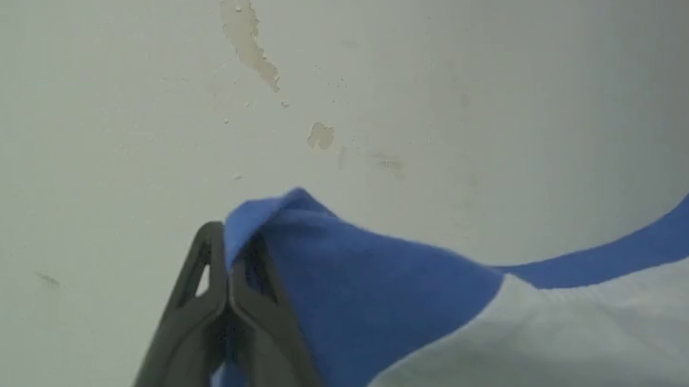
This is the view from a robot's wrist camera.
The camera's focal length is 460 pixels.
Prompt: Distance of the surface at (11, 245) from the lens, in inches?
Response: Roughly 8.5 inches

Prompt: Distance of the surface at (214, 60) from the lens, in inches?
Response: Roughly 9.8 inches

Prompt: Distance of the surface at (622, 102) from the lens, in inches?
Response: Roughly 13.4 inches

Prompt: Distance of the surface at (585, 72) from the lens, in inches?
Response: Roughly 13.0 inches

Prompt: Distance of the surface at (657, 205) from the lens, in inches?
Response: Roughly 13.9 inches

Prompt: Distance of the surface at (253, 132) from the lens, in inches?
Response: Roughly 10.1 inches

